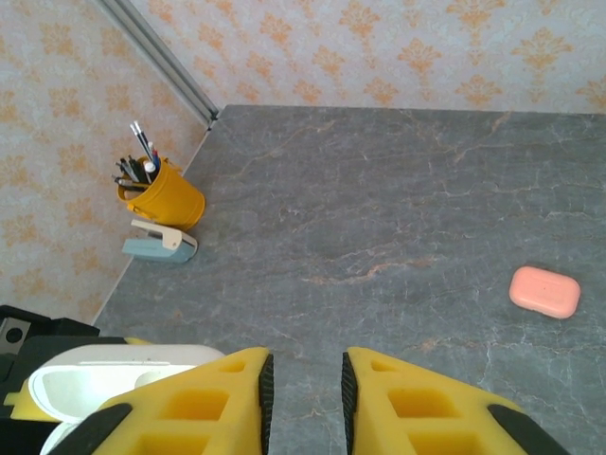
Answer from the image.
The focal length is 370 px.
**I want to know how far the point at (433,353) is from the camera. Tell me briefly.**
The point at (433,353) sits 0.41 meters from the camera.

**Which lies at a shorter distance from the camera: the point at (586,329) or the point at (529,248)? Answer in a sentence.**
In the comparison between the point at (586,329) and the point at (529,248), the closer to the camera is the point at (586,329).

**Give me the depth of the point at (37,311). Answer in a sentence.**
The point at (37,311) has a depth from the camera of 0.64 meters.

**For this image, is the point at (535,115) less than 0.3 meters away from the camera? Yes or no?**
No.

